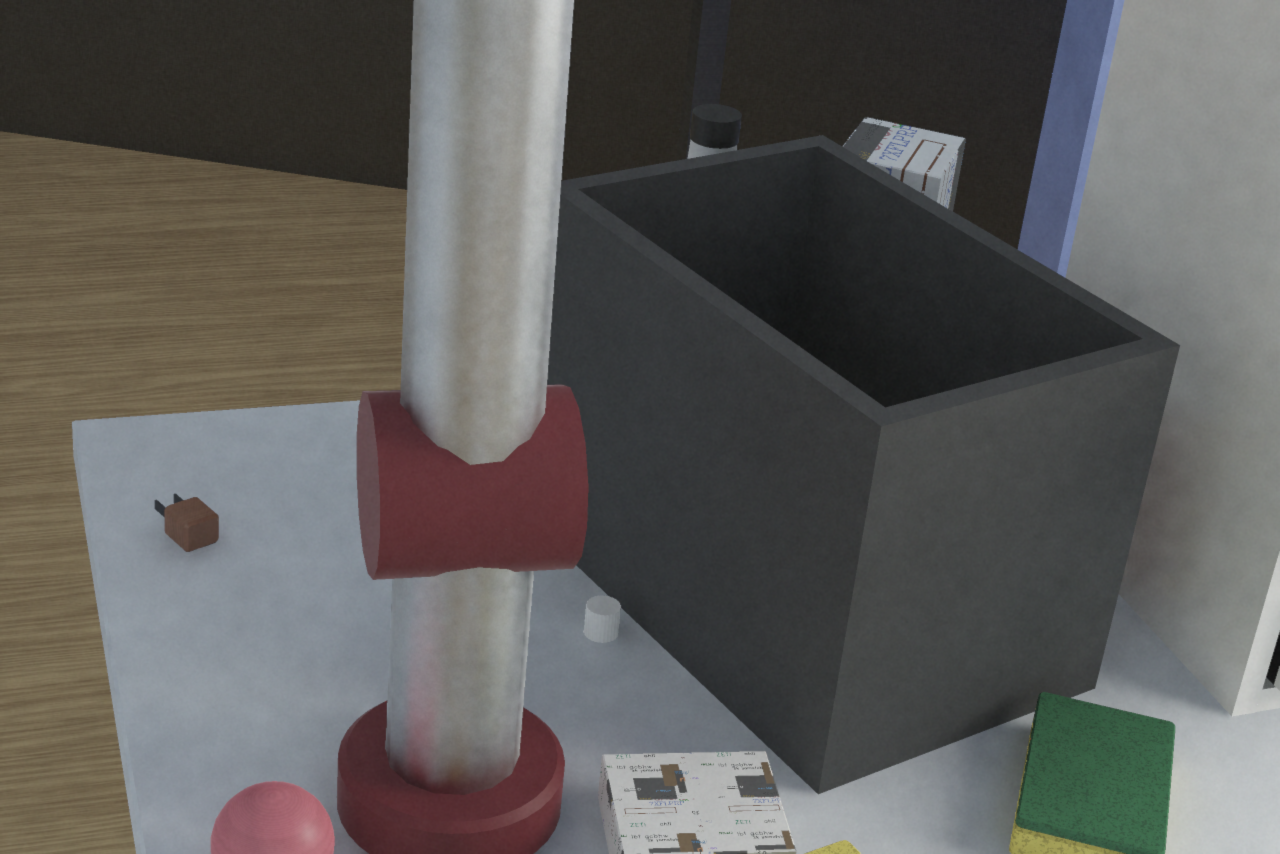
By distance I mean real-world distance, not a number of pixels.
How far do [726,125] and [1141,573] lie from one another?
365 mm

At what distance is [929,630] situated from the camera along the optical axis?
1.072 meters

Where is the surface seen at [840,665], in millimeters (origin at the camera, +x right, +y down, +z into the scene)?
(100, 119, 1043)

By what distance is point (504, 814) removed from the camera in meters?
0.995

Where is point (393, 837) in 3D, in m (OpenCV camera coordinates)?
(-0.117, 0.194, 0.993)

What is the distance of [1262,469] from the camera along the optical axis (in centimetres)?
113.0

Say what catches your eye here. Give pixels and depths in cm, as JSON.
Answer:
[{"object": "cap", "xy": [602, 619], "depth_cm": 117.5}, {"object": "charger", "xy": [189, 522], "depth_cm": 121.3}]

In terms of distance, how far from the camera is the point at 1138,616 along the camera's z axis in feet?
4.121

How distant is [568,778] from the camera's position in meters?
1.077

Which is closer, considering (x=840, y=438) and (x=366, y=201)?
(x=840, y=438)

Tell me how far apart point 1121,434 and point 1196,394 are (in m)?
0.116

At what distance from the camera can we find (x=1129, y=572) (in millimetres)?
1262

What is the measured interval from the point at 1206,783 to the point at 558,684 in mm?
352

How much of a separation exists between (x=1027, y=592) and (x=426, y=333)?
0.385m

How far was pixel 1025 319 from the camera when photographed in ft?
3.780

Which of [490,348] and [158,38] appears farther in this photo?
[158,38]

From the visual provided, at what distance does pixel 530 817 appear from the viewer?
1003 mm

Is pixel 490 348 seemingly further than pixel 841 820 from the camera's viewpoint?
No
